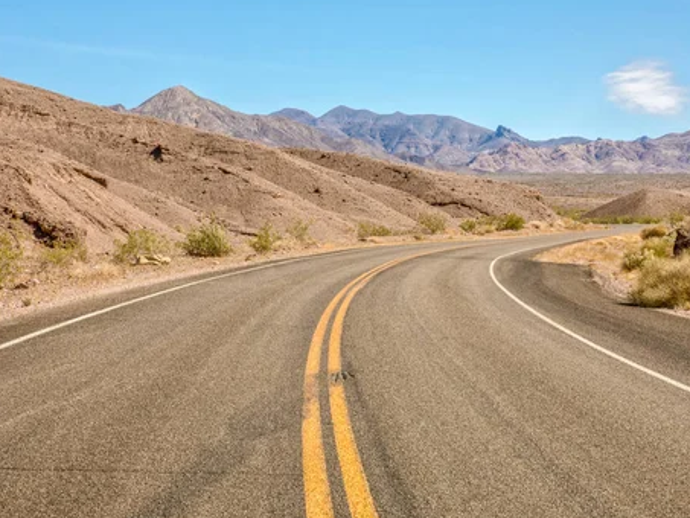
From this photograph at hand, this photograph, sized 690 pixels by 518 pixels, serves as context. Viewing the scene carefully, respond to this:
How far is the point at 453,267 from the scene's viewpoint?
18.4 m

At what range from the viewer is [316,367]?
229 inches

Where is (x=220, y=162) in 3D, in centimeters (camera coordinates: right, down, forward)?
(-1196, -925, 5387)

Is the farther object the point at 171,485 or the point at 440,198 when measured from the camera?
the point at 440,198

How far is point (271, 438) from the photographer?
395 cm

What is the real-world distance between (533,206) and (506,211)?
760cm

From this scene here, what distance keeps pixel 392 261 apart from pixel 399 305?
9.93 m

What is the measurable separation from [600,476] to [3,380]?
5208 mm

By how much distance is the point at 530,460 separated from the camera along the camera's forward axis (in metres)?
3.69

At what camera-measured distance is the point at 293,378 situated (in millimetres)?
5432

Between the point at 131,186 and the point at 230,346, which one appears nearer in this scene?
the point at 230,346

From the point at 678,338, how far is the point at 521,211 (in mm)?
66809

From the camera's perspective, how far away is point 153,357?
20.5 feet

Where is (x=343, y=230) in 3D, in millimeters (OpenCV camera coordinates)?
(-121, -2367, 47204)

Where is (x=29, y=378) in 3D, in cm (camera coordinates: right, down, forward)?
(-303, 115, 538)

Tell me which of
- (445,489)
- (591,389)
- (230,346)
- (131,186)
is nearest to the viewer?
(445,489)

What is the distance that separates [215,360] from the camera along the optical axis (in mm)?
6110

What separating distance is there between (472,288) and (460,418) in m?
9.07

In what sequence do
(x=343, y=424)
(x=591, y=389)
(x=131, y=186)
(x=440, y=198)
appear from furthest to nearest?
(x=440, y=198) > (x=131, y=186) > (x=591, y=389) > (x=343, y=424)

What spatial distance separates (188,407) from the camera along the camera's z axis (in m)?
4.60

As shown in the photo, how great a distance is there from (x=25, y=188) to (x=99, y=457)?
2418 cm

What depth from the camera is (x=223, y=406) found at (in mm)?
4621
